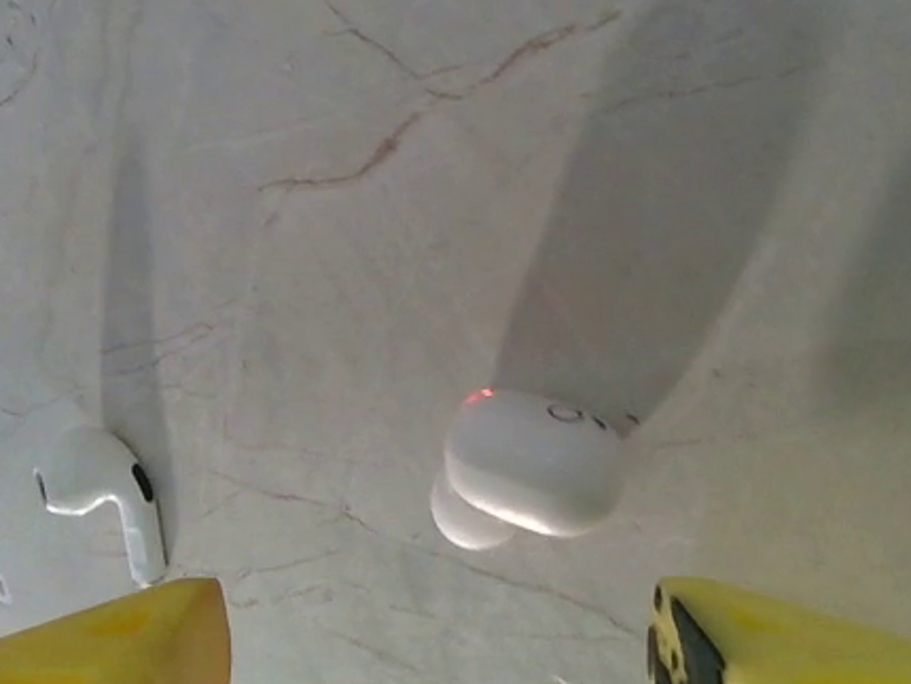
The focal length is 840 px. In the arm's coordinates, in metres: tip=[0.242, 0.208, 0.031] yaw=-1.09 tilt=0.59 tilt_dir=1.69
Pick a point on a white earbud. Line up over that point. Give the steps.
White earbud: pixel (87, 473)
Where the gripper would land: (525, 533)
Offset right in the image ~ -0.081 m
Offset up in the image ~ -0.008 m (measured in the arm's xy plane; from this camera angle, the point appears above the landing spot)
Image right, in the arm's axes = (cos(yaw), sin(yaw)) = (cos(-1.09), sin(-1.09)) = (0.462, -0.887)
Image up, in the arm's axes = (-sin(yaw), cos(yaw)) = (0.887, 0.462)
Move = offset right * image right + offset up * image up = -0.081 * (0.462, -0.887) + (-0.008) * (0.887, 0.462) = (-0.045, 0.068) m
Goal = tip + move = (0.242, 0.208) + (-0.045, 0.068) = (0.197, 0.276) m
Length of the move = sqrt((-0.045)**2 + 0.068**2) = 0.082 m
Lined up before moving (within 0.02 m)? 0.082 >= 0.02, so no
